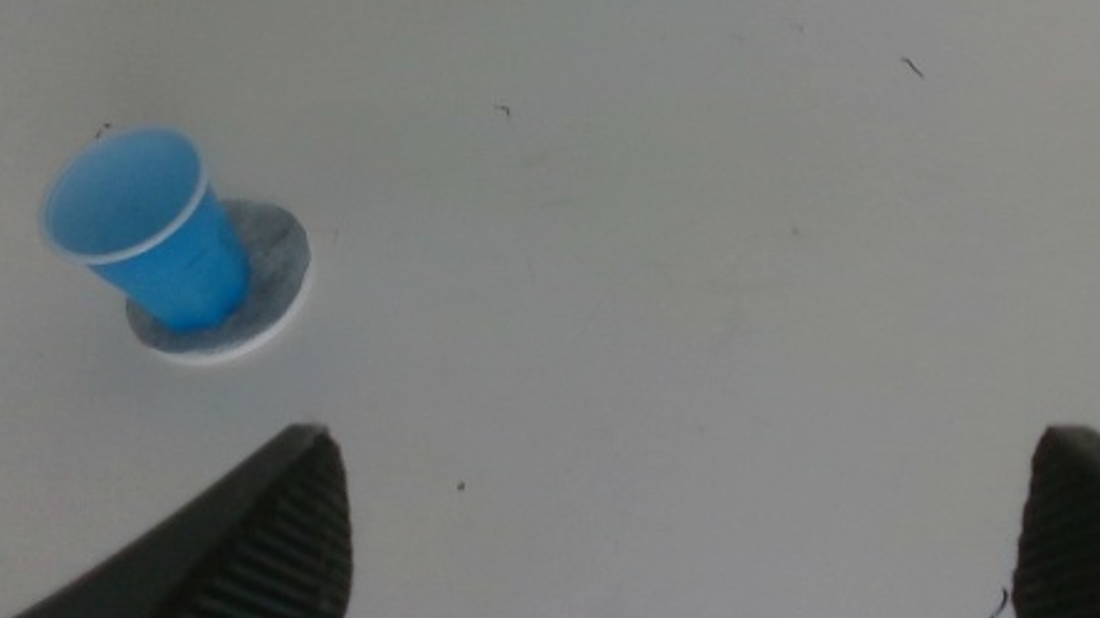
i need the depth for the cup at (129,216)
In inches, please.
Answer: 18.0 in or so.
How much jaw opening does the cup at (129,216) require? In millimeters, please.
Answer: Somewhere near 59 mm.
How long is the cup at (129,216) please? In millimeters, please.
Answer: Roughly 90 mm.
